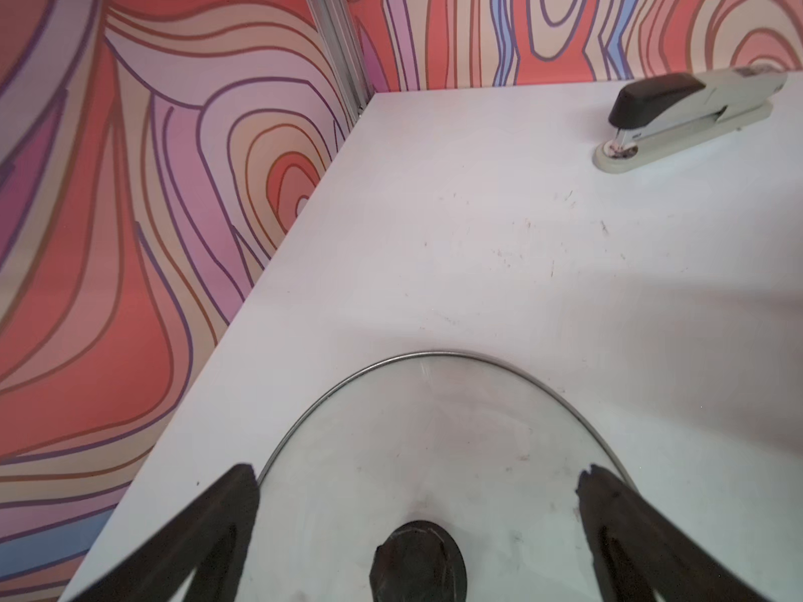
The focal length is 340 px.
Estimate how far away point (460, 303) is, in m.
0.274
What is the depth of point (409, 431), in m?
0.229
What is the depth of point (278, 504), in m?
0.224
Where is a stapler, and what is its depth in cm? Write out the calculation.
Location: (673, 111)
Endpoints: (617, 132), (778, 70)
Size in the image = √((778 - 617)² + (132 - 70)²) = 173 px
Physical size ≈ 13.6 cm
Depth = focal length × physical size / size in the image = 340 × 13.6 / 173 = 26.7 cm
